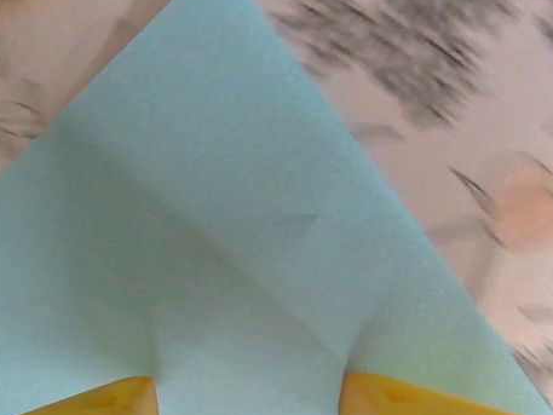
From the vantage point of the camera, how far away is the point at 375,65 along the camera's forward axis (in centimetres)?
7.4

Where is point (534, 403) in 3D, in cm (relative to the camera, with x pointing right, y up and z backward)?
(4.8, -3.7, -9.0)

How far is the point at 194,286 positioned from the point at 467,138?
2.13 inches

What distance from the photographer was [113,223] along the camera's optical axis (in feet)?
0.284

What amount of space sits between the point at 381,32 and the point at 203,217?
4.2 cm

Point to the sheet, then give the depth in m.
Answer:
[219,231], 0.085 m

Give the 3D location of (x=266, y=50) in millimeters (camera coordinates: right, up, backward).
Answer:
(-2, 25, -74)

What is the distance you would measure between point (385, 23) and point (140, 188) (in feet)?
0.159

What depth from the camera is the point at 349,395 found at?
9.1 centimetres

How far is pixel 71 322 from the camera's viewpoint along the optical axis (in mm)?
95

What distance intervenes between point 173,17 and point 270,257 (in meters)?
0.043

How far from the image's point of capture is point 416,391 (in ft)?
0.268

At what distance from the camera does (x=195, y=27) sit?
0.074 metres

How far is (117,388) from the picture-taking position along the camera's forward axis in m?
0.082

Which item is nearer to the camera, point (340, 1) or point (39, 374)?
point (340, 1)

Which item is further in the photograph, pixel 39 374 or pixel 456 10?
pixel 39 374

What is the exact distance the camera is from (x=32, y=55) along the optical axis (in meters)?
0.078
